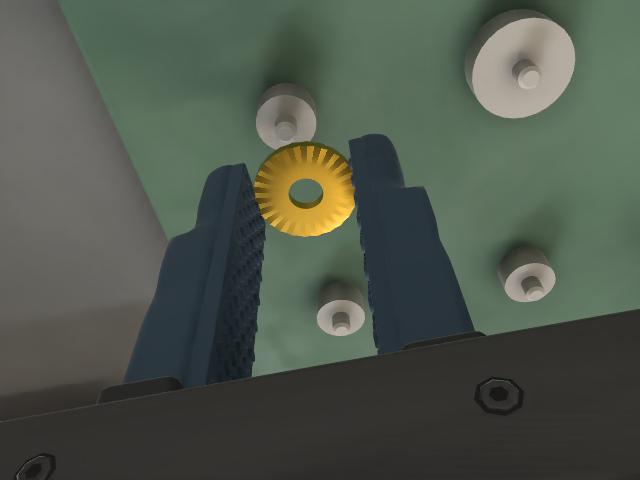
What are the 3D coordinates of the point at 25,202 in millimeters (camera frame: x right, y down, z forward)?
(-109, -14, 217)

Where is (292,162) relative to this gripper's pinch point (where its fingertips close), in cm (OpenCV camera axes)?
(-0.3, -0.4, -0.8)

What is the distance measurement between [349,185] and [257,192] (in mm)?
23

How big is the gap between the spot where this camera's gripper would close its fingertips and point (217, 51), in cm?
5.3

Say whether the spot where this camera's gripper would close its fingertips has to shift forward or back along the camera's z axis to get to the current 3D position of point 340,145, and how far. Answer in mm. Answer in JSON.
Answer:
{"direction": "forward", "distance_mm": 38}

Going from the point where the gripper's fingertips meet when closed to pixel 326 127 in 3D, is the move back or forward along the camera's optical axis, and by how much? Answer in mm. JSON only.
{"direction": "forward", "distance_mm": 34}

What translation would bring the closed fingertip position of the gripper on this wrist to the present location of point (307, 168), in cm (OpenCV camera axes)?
(0.1, -0.3, -0.7)

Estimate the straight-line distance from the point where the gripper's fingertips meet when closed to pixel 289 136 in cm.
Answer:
2.4

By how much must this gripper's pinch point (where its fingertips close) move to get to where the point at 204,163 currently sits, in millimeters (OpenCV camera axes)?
(-34, -11, 41)

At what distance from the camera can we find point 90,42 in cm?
17.0

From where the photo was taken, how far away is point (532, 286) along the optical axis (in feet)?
0.67

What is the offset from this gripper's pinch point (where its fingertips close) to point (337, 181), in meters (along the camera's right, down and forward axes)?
(0.008, 0.000, -0.005)

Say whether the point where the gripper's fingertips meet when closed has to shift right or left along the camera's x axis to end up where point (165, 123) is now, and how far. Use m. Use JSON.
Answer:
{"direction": "left", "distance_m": 0.045}

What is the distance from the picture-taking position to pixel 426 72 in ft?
0.58

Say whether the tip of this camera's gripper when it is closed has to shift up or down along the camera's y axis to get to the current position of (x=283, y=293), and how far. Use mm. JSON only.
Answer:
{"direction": "down", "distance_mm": 35}

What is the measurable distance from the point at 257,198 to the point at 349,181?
24 millimetres

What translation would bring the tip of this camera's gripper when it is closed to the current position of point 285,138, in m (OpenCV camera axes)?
(-0.006, -0.015, 0.018)

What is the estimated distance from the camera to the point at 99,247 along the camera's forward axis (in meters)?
0.23

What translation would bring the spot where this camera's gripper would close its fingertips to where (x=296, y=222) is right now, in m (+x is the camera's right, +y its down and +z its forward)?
(-0.002, 0.010, 0.002)

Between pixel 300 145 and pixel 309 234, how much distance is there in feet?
0.09
